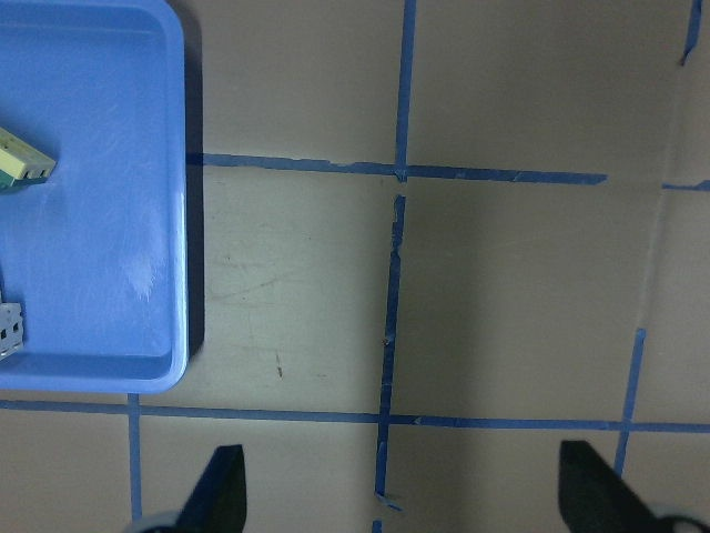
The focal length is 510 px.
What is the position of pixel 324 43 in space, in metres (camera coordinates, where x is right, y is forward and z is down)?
(-0.028, 0.429, -0.187)

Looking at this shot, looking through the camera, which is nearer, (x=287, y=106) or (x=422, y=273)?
(x=287, y=106)

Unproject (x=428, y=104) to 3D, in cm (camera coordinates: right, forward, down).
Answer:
(6.1, 44.2, -14.0)

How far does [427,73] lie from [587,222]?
0.196 m

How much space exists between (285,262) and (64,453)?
287mm

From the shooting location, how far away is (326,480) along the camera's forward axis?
51.1 cm

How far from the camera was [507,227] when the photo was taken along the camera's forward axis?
18.32 inches

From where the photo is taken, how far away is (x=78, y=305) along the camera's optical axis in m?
0.466

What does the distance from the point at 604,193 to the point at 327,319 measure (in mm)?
274

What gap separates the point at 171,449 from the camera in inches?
19.64

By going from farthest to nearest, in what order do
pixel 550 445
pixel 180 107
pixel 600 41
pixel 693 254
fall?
pixel 550 445, pixel 693 254, pixel 600 41, pixel 180 107

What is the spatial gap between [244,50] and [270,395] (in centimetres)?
31.0

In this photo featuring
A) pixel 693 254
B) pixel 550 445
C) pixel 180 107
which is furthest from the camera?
pixel 550 445

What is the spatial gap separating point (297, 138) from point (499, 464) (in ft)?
1.215

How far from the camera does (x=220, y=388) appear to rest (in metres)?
0.488

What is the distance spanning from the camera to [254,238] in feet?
1.511

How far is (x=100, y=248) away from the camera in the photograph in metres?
0.456

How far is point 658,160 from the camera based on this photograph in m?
0.458

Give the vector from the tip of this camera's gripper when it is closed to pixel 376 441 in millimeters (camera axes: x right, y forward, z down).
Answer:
(6, 344, 112)

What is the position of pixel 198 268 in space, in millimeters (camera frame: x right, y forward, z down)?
(-144, 464, 0)

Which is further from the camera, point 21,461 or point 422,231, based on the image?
point 21,461

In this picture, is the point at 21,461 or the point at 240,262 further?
the point at 21,461

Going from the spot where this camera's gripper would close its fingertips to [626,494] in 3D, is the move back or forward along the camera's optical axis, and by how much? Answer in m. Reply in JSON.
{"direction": "back", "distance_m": 0.046}

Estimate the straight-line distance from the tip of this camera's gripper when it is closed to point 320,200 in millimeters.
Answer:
321

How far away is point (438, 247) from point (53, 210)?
34.1 cm

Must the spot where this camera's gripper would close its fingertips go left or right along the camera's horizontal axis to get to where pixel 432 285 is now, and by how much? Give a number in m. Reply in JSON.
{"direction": "right", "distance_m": 0.056}

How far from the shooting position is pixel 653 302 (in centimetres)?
48.4
